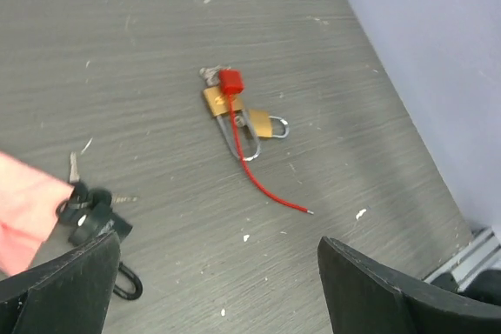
How far to the side of the end effector does the black padlock at x=99, y=220 lie? Answer in inches.
5.3 to the left

If I'm looking through this camera, how far away is the black padlock at x=99, y=220? Answer in inches. Leave out the unit.
14.8

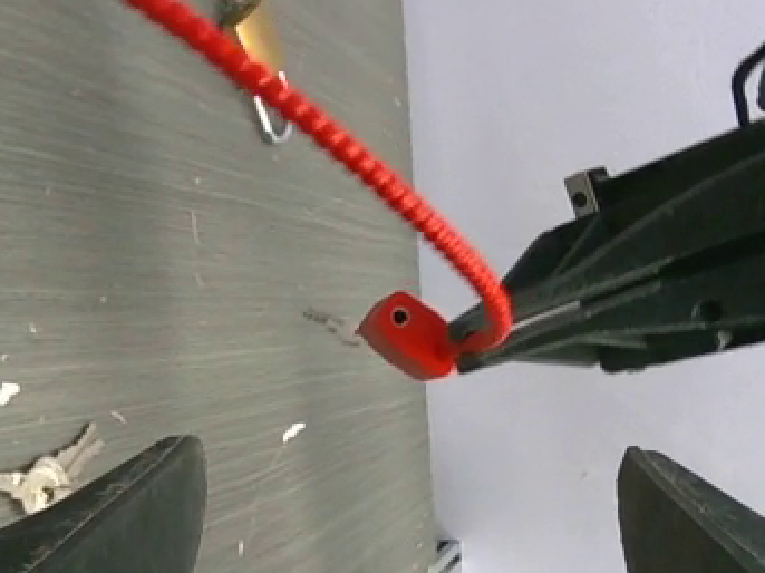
How far to the side of the end effector does the brass padlock at x=246, y=21 lie? Answer in inches.
3.8 to the left

If I'm looking through this camera, how far away is the brass padlock at x=246, y=21? Answer in inches. Leave out the unit.
18.8

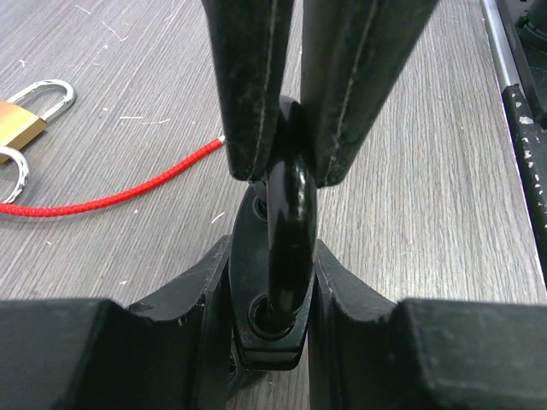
How far to the side of the end effector does the brass padlock at x=21, y=125 lie? Answer in inches.
6.7 to the left

If I'm looking through this camera, how far away is the brass padlock at x=21, y=125? Answer in inches. Leave out the unit.
8.9

